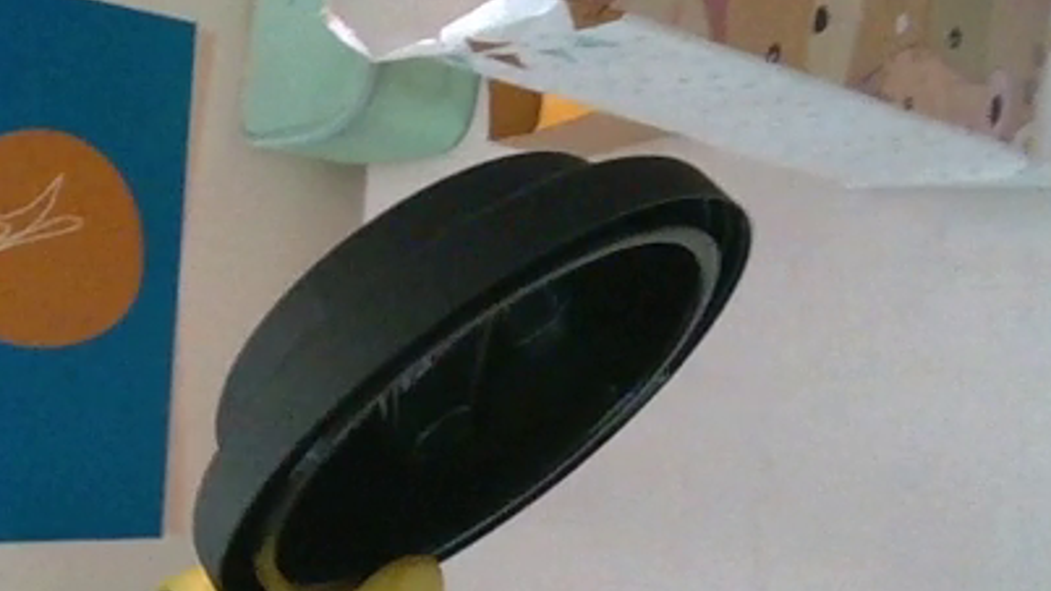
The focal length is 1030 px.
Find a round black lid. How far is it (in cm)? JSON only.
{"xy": [369, 398], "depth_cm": 12.6}
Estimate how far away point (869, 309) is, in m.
0.44
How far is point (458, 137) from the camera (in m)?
0.71
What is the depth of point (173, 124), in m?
0.82
